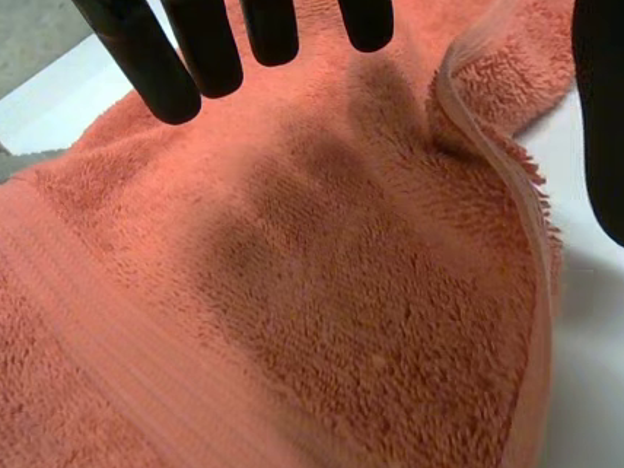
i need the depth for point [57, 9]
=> roughly 59.9 cm
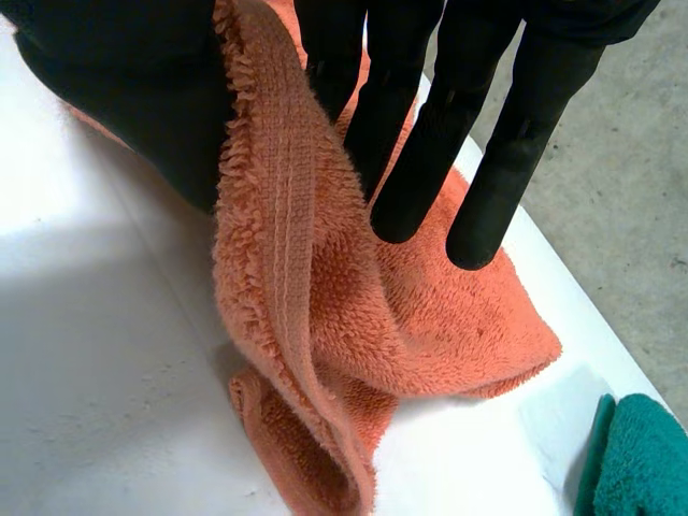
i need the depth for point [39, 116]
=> roughly 16.2 cm
